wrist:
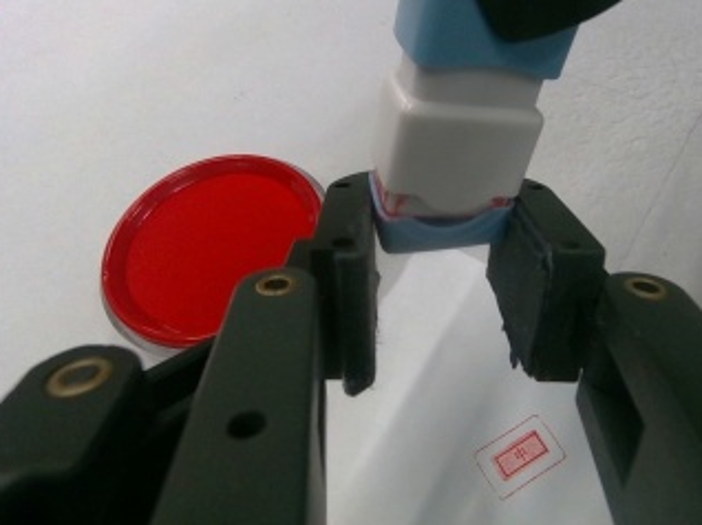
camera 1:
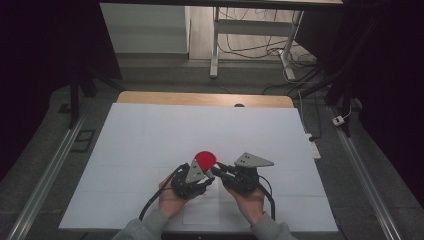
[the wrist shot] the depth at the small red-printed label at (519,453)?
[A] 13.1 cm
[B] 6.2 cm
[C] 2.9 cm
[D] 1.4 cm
[A]
